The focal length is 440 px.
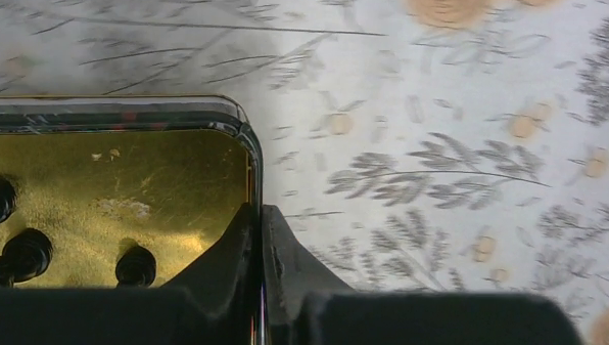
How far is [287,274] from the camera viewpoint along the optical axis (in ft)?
0.28

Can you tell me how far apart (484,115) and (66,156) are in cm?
18.1

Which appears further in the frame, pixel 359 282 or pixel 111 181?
pixel 359 282

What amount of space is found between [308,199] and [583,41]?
146 mm

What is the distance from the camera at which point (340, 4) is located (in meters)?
0.18

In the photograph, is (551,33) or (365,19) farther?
(551,33)

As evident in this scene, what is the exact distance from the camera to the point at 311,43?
182mm

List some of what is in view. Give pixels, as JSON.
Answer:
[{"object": "gold tin", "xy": [133, 104]}]

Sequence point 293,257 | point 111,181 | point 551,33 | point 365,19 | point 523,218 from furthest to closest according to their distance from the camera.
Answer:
point 523,218, point 551,33, point 365,19, point 111,181, point 293,257

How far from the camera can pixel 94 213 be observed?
0.549 ft

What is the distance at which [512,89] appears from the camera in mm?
210

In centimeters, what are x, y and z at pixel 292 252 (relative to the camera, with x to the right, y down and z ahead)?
(-0.3, 1.8, 10.0)

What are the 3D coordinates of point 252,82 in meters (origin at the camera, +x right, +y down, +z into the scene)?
(-0.022, -0.037, 0.181)

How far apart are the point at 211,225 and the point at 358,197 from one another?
0.07 metres

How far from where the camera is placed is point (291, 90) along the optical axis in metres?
0.18

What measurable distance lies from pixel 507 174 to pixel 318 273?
0.16 metres

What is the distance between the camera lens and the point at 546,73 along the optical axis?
0.21 meters

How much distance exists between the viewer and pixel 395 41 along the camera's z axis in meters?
0.19
